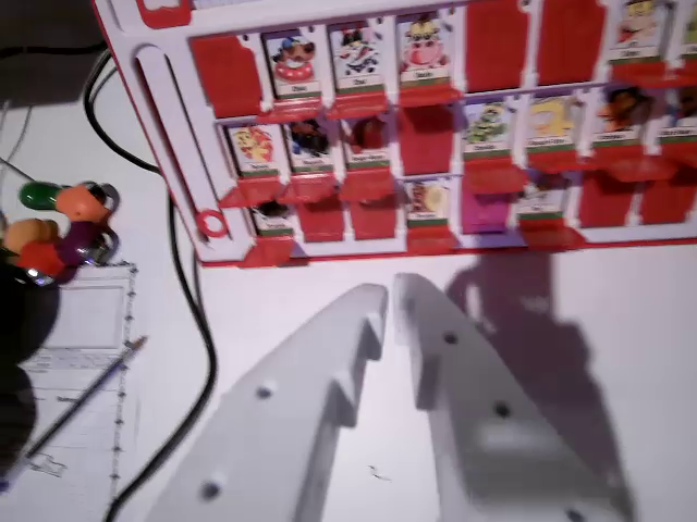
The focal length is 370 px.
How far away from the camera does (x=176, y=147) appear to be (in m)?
0.207

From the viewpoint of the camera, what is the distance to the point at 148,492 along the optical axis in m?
0.223

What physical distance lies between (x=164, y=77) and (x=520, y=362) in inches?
9.43

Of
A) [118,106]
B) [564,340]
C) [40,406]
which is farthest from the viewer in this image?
[118,106]

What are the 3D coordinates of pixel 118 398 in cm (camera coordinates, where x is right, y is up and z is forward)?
(-15.0, -9.9, 24.5)

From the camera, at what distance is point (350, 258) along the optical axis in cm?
23.9

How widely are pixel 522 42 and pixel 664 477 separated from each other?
8.84 inches

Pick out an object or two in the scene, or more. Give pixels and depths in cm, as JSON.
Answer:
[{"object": "pen", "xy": [83, 399], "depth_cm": 24.9}, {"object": "bare white table", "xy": [610, 359], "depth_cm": 20.5}]

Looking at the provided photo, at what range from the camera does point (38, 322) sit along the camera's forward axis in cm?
26.7

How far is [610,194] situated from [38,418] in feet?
1.244

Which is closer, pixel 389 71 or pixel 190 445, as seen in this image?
pixel 389 71

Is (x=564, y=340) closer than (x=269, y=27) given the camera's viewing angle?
No

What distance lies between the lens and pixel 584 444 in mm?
197

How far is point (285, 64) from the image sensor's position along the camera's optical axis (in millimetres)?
184

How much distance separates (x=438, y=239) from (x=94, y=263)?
236 millimetres

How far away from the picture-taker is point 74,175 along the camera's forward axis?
0.955 feet

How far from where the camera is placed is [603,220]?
209 millimetres

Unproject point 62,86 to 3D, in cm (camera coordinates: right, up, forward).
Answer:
(-23.7, 13.3, 31.1)
